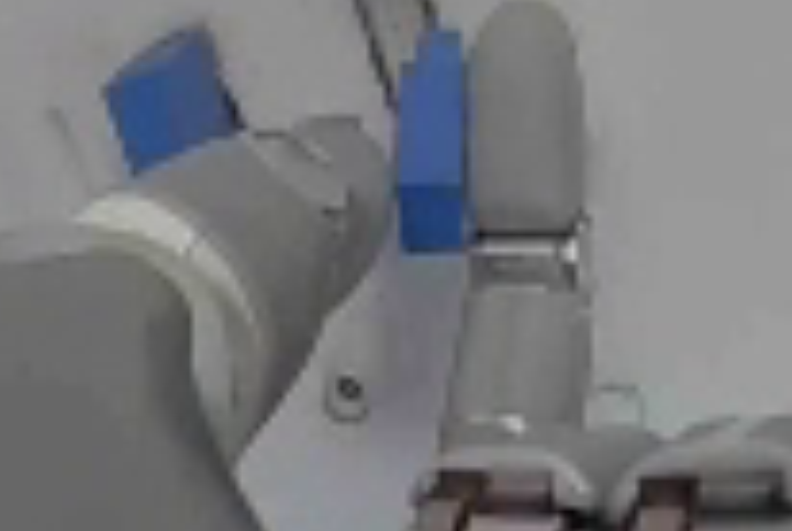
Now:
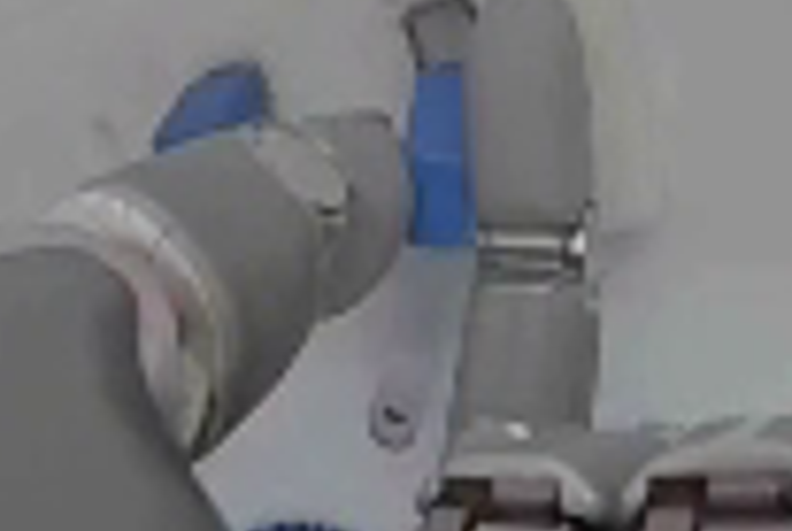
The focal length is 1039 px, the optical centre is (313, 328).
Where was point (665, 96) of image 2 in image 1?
[593, 29]
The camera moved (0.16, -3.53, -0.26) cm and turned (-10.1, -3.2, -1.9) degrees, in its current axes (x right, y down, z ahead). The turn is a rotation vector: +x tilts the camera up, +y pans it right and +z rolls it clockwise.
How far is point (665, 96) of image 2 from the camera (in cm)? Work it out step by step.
Same point in image 1: (593, 29)
Lens distortion: too large to triangulate
Estimated depth: about 14.9 cm
